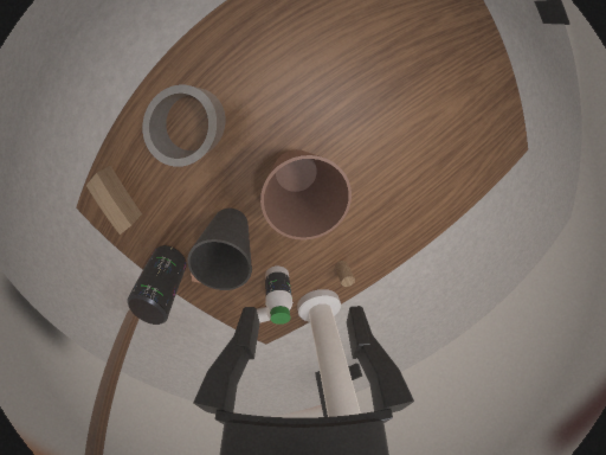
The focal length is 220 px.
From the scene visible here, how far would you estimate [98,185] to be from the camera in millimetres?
214

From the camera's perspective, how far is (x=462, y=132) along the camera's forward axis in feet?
0.943

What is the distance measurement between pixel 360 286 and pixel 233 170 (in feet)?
1.088

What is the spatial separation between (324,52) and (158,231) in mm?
364

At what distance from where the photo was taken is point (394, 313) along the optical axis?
6.662ft

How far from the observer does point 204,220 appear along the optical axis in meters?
0.312

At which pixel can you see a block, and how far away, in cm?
(114,199), 23.2 cm

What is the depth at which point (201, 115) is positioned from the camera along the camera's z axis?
0.235m

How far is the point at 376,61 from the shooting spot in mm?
224

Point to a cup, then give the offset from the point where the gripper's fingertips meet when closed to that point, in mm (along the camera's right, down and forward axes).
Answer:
(223,257), offset (-113, -17, 155)

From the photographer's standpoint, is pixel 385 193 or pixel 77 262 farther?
pixel 77 262

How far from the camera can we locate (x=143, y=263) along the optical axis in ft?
1.099

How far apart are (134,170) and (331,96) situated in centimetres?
30.1

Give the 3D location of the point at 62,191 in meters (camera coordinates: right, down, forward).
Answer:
(-1.785, -0.268, 0.889)

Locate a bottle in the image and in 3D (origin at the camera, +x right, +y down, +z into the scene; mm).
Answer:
(278,294), at (-37, 101, 319)

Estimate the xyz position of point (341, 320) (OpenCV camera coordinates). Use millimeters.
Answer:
(364, 880, 1924)

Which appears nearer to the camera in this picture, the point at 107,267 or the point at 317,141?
the point at 317,141

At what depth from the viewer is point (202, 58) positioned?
196 mm

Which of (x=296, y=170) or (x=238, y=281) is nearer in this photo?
(x=238, y=281)

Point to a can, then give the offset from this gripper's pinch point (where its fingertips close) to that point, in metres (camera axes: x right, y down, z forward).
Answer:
[158,286], offset (-0.201, 0.021, 0.110)

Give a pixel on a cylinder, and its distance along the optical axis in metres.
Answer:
(345, 274), 0.359 metres

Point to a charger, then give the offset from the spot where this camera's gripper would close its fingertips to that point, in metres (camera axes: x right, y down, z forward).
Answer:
[263,314], offset (-0.078, 0.112, 0.265)

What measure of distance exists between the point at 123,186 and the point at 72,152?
1412mm
